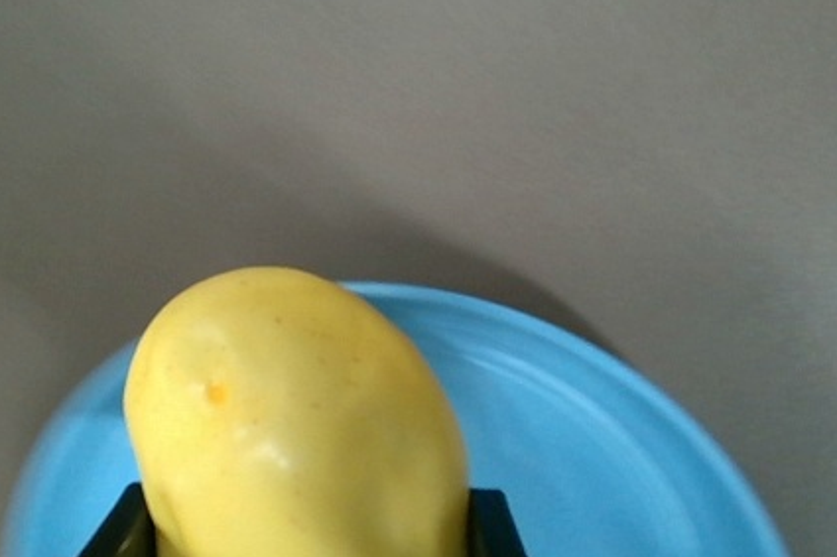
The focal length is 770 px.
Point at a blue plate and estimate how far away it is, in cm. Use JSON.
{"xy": [627, 498], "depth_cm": 19.5}
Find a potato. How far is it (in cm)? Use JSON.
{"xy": [294, 428], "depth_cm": 12.8}
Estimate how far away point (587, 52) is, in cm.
18.3
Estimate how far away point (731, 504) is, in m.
0.189
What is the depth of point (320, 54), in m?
0.193
